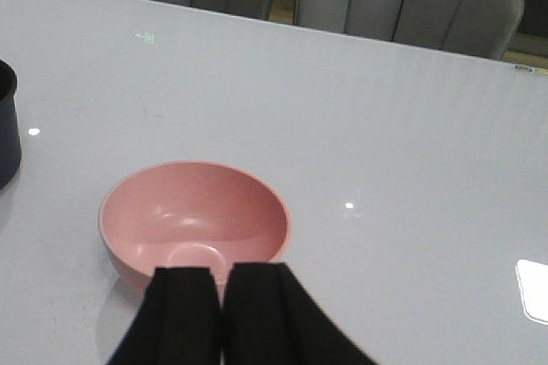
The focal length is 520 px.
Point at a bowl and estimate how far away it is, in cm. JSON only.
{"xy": [177, 212], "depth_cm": 41.7}
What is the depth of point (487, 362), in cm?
34.8
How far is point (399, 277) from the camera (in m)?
0.407
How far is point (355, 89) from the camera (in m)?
0.690
